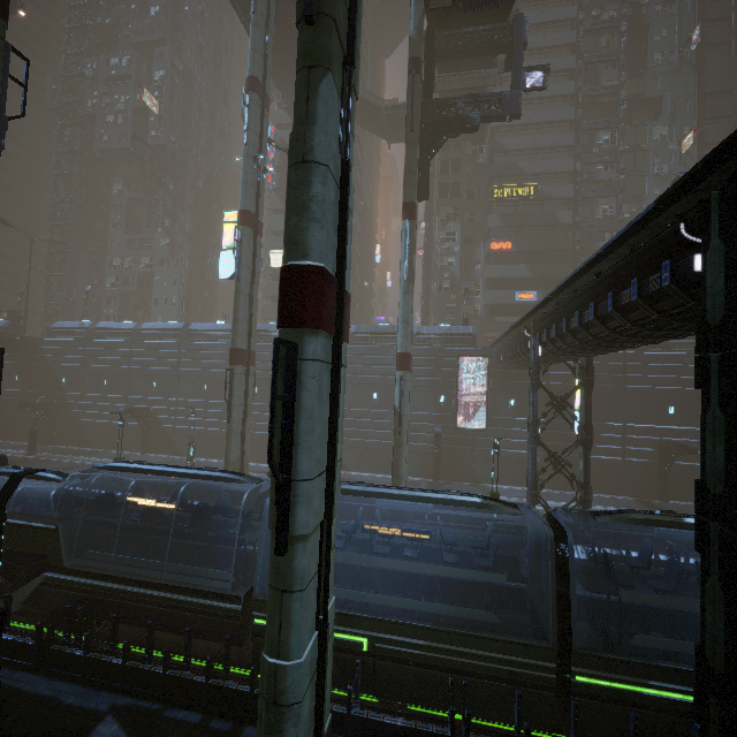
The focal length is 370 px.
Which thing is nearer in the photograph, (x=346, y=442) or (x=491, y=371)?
(x=491, y=371)

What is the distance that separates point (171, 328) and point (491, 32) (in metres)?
37.9

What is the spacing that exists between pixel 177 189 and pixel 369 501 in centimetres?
5597

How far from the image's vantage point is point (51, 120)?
72.1 metres

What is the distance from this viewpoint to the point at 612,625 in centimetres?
1098

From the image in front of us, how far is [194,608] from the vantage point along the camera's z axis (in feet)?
35.3

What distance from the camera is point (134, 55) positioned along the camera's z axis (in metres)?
55.6

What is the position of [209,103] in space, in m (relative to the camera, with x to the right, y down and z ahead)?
(-27.33, -45.49, 63.16)

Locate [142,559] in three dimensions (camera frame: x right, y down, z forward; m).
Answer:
(-7.01, 5.91, 11.42)

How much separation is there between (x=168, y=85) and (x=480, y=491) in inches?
2705

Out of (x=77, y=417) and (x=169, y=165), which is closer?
(x=77, y=417)

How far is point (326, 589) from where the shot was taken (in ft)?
22.9

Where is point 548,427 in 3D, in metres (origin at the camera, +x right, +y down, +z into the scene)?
(15.43, 5.08, 31.55)

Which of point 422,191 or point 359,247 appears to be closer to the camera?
point 422,191

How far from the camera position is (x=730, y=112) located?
42656 mm

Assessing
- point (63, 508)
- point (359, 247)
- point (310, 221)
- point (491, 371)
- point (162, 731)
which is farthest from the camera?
point (359, 247)

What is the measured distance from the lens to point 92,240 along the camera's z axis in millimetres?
59156

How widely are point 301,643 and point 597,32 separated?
65.8m

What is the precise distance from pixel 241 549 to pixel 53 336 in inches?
1744

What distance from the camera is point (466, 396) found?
33.2m

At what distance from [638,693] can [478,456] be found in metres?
24.2

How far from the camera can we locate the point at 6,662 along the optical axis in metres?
10.2

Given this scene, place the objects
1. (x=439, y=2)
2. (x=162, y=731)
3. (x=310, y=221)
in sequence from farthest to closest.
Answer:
(x=439, y=2)
(x=162, y=731)
(x=310, y=221)
